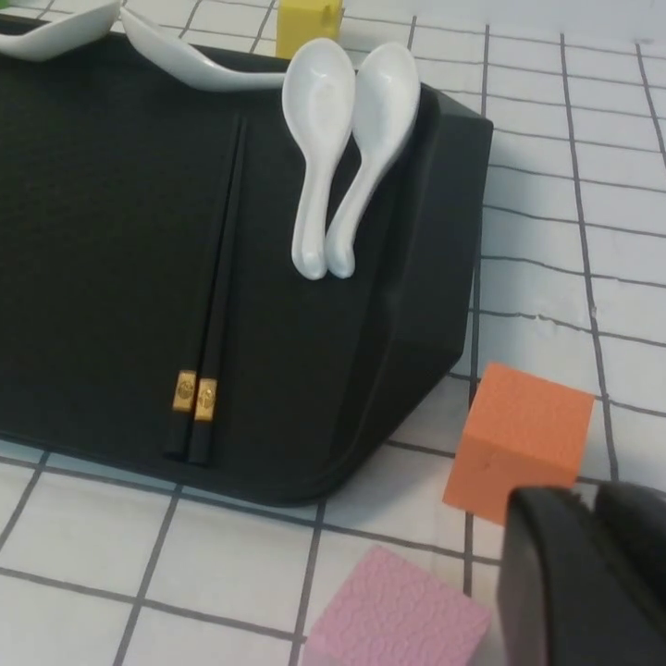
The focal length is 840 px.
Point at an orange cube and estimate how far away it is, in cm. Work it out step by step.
Position in the image: (518, 433)
Opposite edges: (496, 524), (544, 378)
Span in pixels = √((544 - 496)² + (524 - 378)²) = 154 px
Actual span ≈ 4.9 cm
Distance from the camera = focal length × actual span / span in pixels = 840 × 4.9 / 154 = 26.7 cm
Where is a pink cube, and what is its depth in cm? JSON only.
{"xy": [398, 614], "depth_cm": 21.1}
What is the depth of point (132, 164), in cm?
41.5
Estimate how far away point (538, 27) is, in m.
0.56
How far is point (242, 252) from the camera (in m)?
0.37
